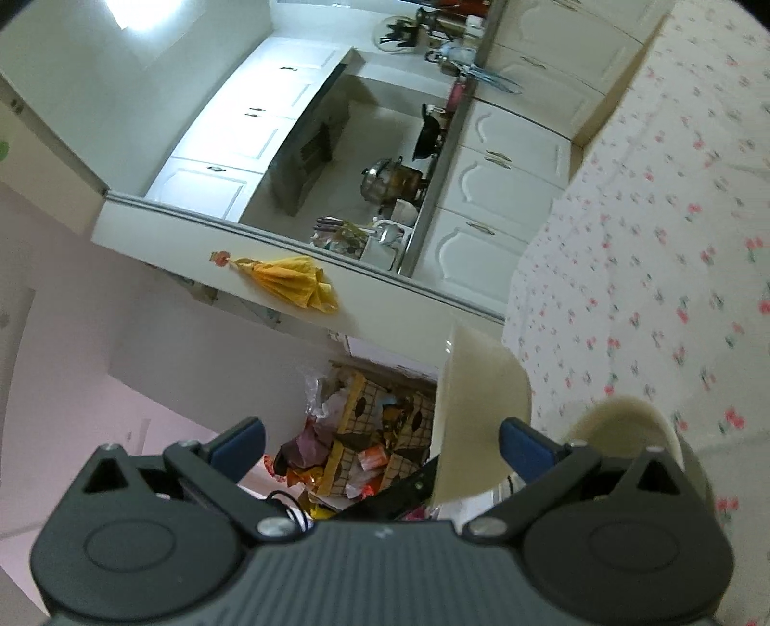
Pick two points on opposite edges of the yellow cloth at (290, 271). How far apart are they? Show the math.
True size ≈ 13.0 cm
Edge pixels: (278, 296), (299, 256)
Size in pixels = √((299 - 278)² + (296 - 256)²) = 45 px
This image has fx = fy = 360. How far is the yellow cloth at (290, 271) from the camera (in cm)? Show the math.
Depth = focal length · true size / size in pixels = 360 · 13.0 / 45 = 104.0 cm
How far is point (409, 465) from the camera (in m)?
1.399
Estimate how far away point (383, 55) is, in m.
1.694
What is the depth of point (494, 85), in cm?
134.1
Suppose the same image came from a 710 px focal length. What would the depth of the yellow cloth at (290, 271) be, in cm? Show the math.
Depth = focal length · true size / size in pixels = 710 · 13.0 / 45 = 205.1 cm
